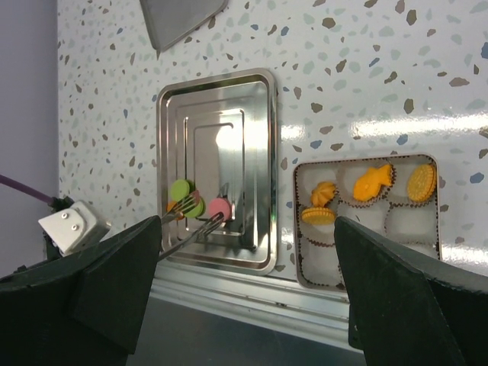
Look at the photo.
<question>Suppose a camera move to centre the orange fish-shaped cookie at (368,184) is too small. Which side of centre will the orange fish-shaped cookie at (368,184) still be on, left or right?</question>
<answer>Right.</answer>
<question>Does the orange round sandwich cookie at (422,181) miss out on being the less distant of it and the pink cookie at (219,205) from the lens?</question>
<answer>No.</answer>
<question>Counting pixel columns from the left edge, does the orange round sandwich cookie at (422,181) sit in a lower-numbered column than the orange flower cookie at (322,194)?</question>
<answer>No.</answer>
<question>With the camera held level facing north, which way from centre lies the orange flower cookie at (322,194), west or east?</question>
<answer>East.</answer>
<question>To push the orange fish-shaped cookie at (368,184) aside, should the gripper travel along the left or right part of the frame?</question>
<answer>Right.</answer>
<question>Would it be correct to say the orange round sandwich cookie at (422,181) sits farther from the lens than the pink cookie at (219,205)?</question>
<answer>No.</answer>
